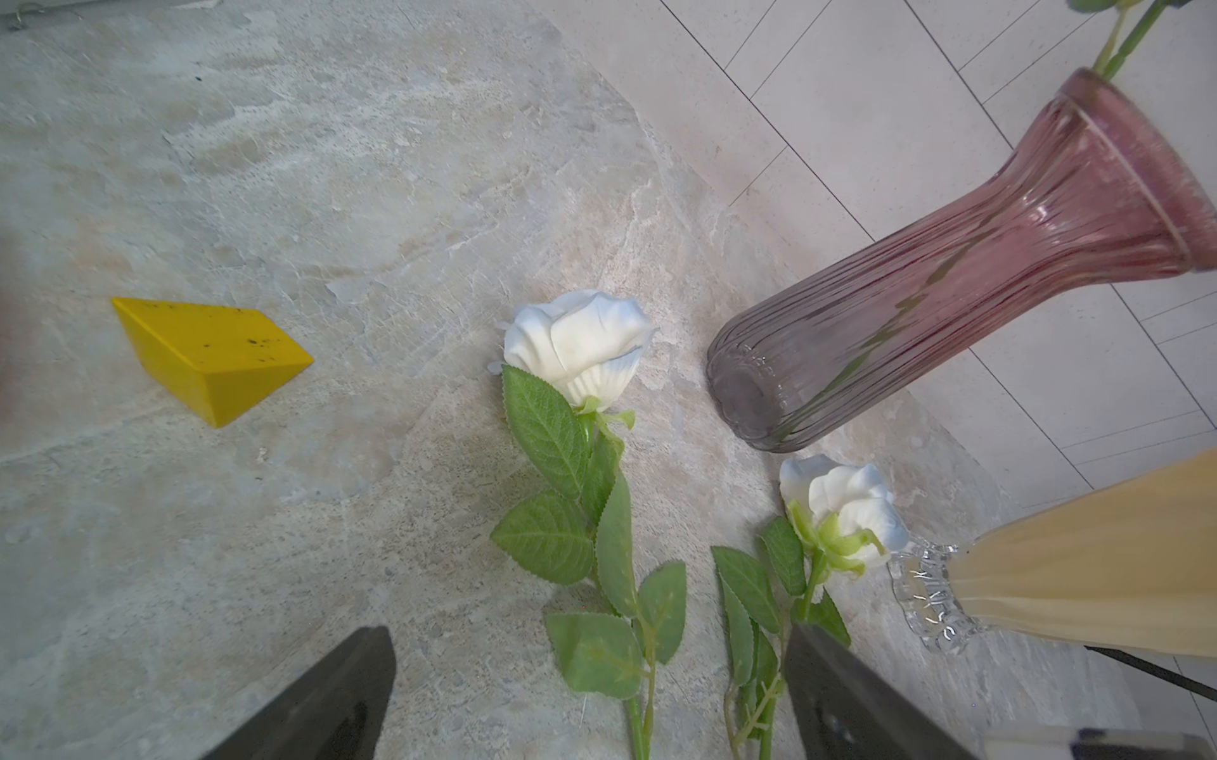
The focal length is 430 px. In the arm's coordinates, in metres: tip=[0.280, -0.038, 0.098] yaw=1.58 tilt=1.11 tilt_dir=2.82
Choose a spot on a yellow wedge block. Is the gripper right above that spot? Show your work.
Yellow wedge block: at (210, 356)
Spot straight below the gripper: (463, 651)
Error right in the picture ≈ -0.098 m
Error up in the picture ≈ 0.070 m
Picture right, in the arm's axes = (cos(yaw), sin(yaw)) = (cos(1.58), sin(1.58)) = (-0.009, 1.000)
Picture up, in the arm's axes = (-sin(yaw), cos(yaw)) = (-1.000, -0.009)
Move = error right · picture right + error up · picture up = -0.098 · (-0.009, 1.000) + 0.070 · (-1.000, -0.009) = (-0.069, -0.099) m
Goal = tip + move = (0.280, -0.038) + (-0.069, -0.099) = (0.211, -0.137) m
Length of the move = √((-0.069)² + (-0.099)²) = 0.121 m
Lined up (within 0.02 m)? 0.121 ≥ 0.02, so no
